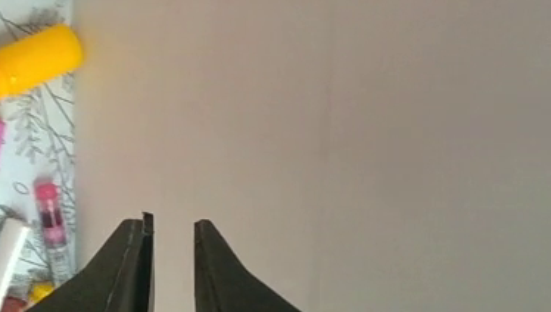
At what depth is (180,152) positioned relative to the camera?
0.227 m

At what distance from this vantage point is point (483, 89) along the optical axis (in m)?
0.148

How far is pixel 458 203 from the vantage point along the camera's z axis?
153mm

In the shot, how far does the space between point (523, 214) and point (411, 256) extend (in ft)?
0.098

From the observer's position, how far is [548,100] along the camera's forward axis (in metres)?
0.139

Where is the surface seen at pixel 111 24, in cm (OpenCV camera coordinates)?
(-6.7, -5.4, 25.1)

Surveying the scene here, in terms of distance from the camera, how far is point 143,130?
0.242 m

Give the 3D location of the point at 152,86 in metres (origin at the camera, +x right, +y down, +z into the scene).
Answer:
(-0.047, -0.026, 0.235)

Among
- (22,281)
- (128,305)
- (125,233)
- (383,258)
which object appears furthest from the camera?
(22,281)

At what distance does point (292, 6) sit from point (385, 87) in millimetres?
39

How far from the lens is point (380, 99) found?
0.544 ft

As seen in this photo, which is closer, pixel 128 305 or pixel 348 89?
pixel 128 305

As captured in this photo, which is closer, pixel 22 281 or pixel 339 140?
pixel 339 140

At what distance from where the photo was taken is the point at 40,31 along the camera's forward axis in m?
0.266

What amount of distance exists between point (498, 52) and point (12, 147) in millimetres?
204

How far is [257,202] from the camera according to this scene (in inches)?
7.88

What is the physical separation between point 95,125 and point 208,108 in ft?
0.262

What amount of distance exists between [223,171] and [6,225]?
11.7cm

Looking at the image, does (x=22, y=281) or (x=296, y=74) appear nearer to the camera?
(x=296, y=74)

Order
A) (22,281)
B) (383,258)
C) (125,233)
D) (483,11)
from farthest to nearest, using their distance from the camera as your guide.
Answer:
(22,281), (383,258), (483,11), (125,233)

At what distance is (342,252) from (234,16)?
80 millimetres

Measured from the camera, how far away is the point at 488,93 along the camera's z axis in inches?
5.79

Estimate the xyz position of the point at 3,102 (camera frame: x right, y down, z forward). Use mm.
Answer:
(-117, -23, 259)
